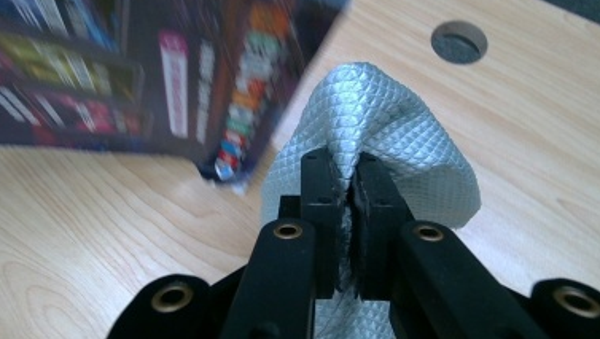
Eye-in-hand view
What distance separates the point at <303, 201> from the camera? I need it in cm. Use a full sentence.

The camera sees the point at <303, 201> at a depth of 8 centimetres.

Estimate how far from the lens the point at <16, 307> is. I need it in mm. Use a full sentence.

The depth of the point at <16, 307> is 257 millimetres.

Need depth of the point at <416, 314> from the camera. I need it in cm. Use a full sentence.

The camera sees the point at <416, 314> at a depth of 7 centimetres.

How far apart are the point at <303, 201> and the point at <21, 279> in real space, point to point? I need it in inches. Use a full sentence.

The segment joining the point at <303, 201> and the point at <21, 279> has a length of 11 inches.

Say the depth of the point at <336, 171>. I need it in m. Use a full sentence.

The point at <336, 171> is at a depth of 0.10 metres.

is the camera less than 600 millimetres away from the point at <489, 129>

Yes

